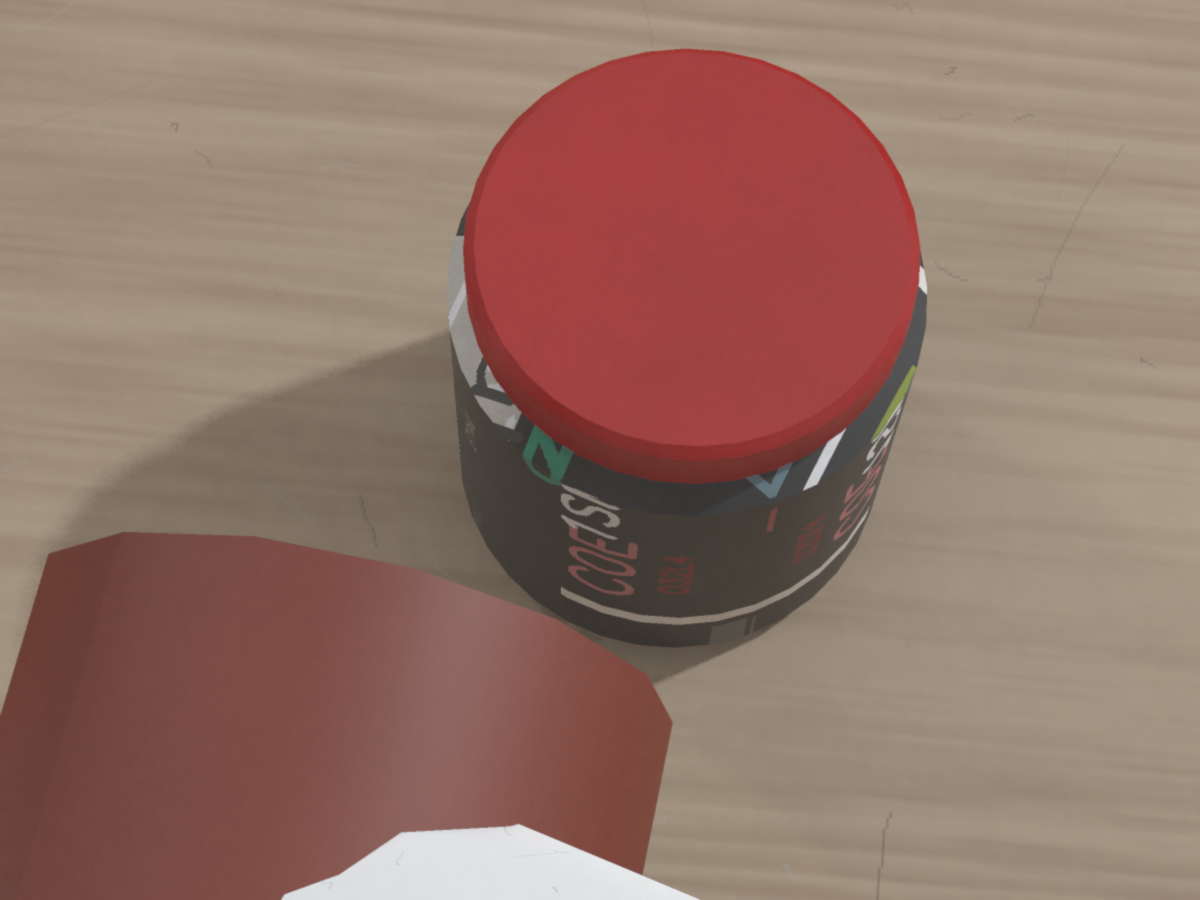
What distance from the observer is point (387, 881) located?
0.765 feet

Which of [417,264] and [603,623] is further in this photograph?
[417,264]

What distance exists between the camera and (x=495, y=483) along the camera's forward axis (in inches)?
20.39

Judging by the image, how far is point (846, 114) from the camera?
0.49 m

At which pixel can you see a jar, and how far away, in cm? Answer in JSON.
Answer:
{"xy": [681, 343], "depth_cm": 47.3}

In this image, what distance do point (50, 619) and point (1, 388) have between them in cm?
33.2

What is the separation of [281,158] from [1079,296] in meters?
0.18

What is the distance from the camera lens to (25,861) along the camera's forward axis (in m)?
0.24

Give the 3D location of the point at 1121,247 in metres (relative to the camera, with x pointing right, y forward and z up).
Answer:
(0.117, 0.598, 0.045)

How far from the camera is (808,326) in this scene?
1.558ft

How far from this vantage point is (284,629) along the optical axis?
24.4 cm

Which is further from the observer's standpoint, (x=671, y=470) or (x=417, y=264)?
(x=417, y=264)

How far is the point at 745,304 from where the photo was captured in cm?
47.6

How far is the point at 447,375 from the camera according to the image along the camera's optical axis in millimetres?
584

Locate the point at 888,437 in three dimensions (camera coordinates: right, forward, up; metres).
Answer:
(0.055, 0.506, 0.002)

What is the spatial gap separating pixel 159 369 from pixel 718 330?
16.0 centimetres

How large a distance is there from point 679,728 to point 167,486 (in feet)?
0.40
